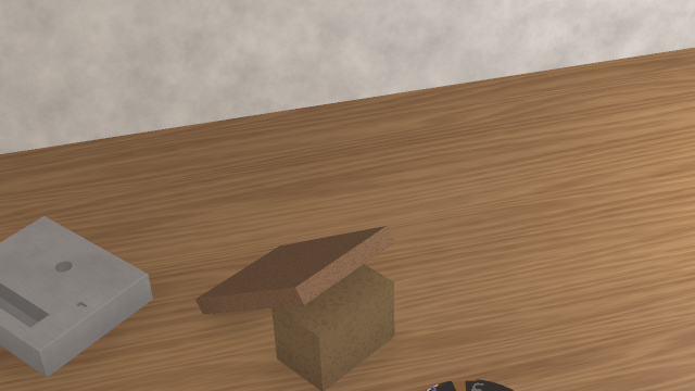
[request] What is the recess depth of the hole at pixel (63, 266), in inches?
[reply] 0.4 inches.
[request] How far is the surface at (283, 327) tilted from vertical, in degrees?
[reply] 0°.
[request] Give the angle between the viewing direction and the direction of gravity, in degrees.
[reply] 54°.
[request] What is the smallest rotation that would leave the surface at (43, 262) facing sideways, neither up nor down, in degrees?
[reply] 90°.
